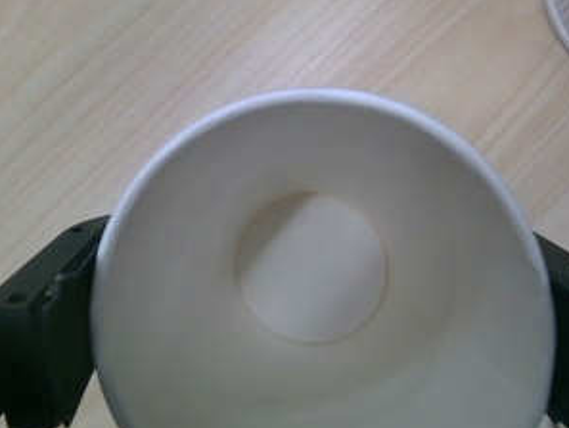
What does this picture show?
A top-down view into an empty white paper cup between two black gripper fingers, above a light wood-grain surface.
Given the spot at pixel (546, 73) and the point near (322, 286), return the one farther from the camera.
The spot at pixel (546, 73).
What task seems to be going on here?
Grasping or picking up a cup.
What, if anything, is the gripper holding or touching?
It is holding a white paper cup.
